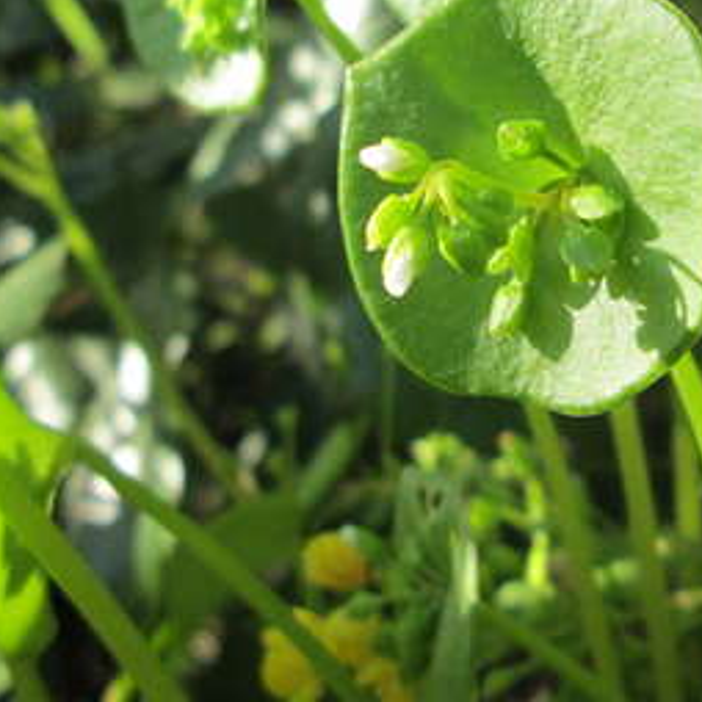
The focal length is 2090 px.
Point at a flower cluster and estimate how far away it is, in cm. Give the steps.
Location: (490, 219)
Edge pixels: (374, 211), (620, 228)
Span in the image = sqrt((620 - 374)^2 + (228 - 211)^2) = 247 px
True span: about 1.9 cm
Depth = focal length * true span / span in the image = 2090 * 1.9 / 247 = 16.1 cm
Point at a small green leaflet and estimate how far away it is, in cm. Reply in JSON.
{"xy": [628, 150], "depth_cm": 16.5}
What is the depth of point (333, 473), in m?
0.28
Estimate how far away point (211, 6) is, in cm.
20.0
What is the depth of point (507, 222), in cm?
17.0
